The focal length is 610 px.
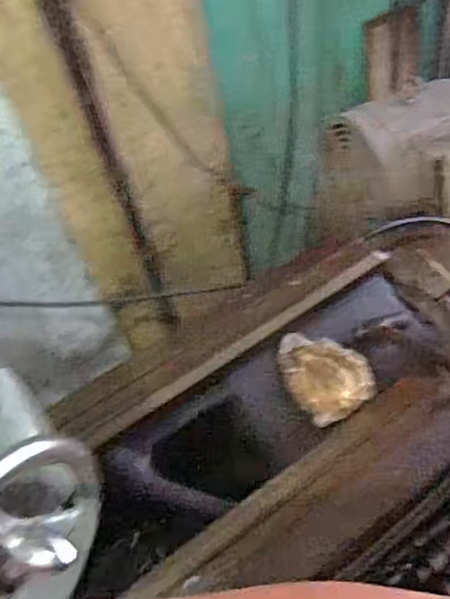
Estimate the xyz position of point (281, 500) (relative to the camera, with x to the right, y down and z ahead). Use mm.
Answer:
(69, 238, 742)

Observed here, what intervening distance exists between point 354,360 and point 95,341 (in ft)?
2.430

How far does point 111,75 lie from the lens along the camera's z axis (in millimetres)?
1015

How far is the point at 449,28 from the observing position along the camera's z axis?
4.824ft

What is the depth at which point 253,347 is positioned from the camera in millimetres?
911

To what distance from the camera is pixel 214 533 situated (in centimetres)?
71.4

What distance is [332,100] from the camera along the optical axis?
143.2 cm

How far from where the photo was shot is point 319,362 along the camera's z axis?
35.83 inches

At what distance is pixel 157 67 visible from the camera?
1068mm

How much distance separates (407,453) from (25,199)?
839 millimetres

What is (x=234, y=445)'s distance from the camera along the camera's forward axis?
0.915 meters

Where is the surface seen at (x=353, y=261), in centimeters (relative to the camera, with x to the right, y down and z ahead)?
(20.5, -6.1, 95.1)

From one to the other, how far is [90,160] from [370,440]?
71.0 centimetres

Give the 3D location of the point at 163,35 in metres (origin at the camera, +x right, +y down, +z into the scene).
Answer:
(-0.105, -0.455, 1.043)

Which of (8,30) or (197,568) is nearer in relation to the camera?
(197,568)

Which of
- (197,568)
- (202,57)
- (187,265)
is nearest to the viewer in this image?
(197,568)

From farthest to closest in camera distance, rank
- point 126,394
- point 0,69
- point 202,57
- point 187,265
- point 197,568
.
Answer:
point 187,265 > point 202,57 > point 0,69 > point 126,394 > point 197,568

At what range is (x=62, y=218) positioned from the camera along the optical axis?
4.063ft

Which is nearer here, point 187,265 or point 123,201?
point 123,201

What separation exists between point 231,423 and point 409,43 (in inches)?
38.35

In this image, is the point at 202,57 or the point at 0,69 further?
the point at 202,57

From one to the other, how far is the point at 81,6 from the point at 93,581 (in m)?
0.817

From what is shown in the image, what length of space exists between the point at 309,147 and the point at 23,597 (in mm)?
1190
